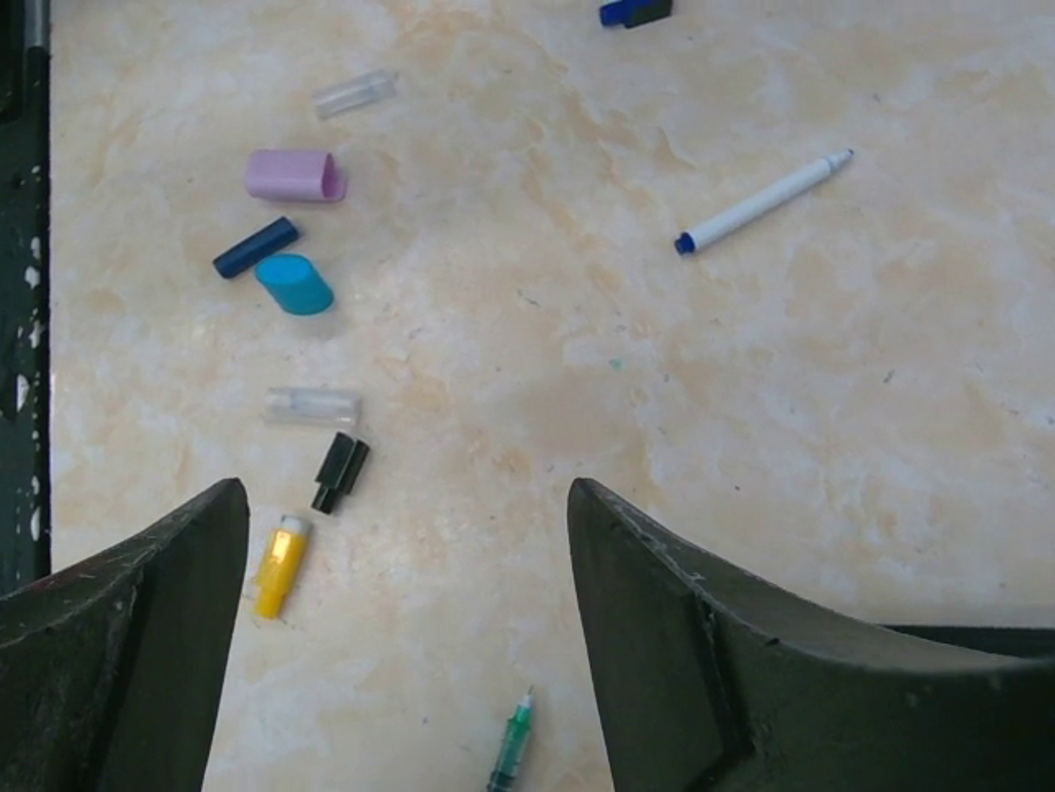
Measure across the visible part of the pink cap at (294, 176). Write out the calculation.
Physical size ≈ 4.4 cm
Edges: (244, 176), (340, 176)
Apparent size = 340 - 244 = 96 px
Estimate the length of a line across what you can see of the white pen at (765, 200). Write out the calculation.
Physical size ≈ 8.7 cm
Edges: (676, 250), (853, 153)
Apparent size = sqrt((853 - 676)^2 + (250 - 153)^2) = 202 px
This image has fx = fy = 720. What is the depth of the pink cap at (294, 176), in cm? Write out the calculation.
Depth = focal length * physical size / apparent size = 720 * 4.4 / 96 = 33.0 cm
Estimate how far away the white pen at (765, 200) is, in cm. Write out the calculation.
Depth = focal length * physical size / apparent size = 720 * 8.7 / 202 = 31.0 cm
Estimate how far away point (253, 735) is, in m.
0.28
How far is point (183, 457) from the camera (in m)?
0.32
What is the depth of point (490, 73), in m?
0.35
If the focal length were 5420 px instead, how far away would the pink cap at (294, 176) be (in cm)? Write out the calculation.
Depth = focal length * physical size / apparent size = 5420 * 4.4 / 96 = 248.4 cm
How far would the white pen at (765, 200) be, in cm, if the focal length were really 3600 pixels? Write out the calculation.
Depth = focal length * physical size / apparent size = 3600 * 8.7 / 202 = 155.0 cm
